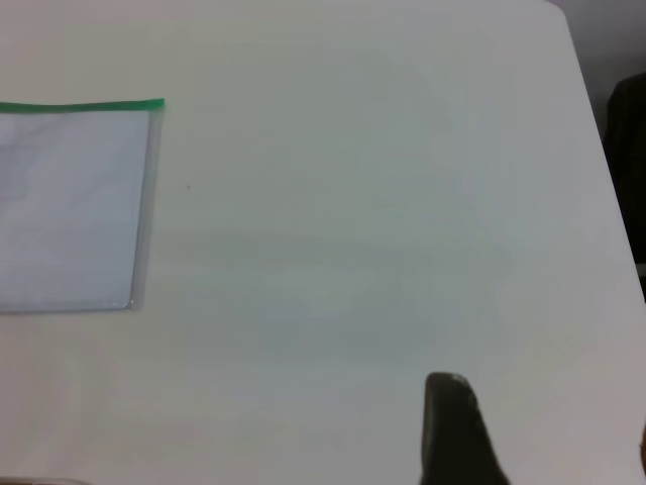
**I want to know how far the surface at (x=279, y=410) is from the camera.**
roughly 43.5 cm

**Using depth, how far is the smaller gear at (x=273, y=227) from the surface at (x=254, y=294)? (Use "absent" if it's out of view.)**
absent

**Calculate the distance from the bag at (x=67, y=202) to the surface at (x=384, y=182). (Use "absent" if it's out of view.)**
roughly 27.2 cm

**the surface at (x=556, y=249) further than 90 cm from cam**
no

